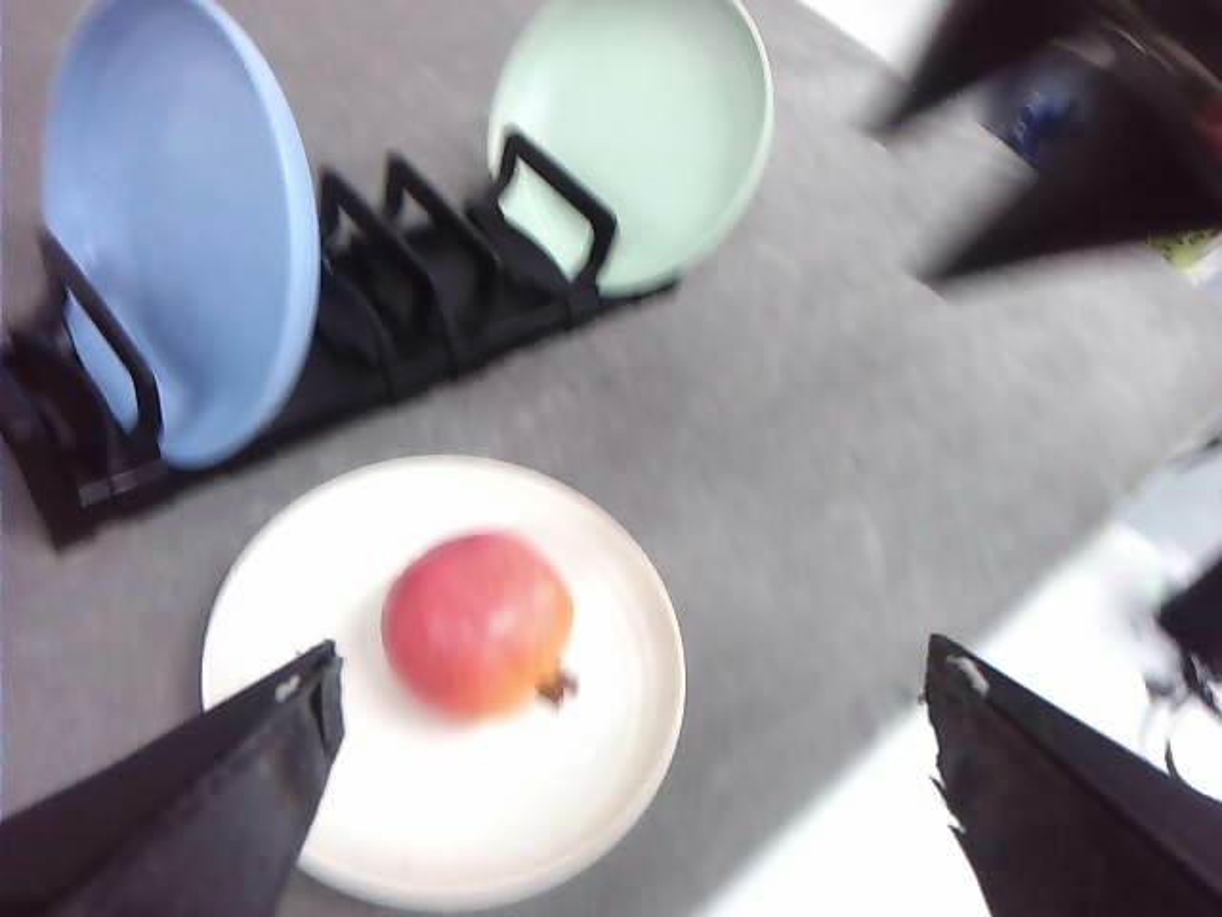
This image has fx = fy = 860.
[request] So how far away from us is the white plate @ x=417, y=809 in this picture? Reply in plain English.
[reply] The white plate @ x=417, y=809 sits 354 mm from the camera.
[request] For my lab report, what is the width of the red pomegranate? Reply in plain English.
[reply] A grasp on the red pomegranate requires a jaw opening of about 81 mm.
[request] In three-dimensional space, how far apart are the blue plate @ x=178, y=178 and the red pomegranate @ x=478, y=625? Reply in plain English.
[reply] From the blue plate @ x=178, y=178 to the red pomegranate @ x=478, y=625 it is 254 mm.
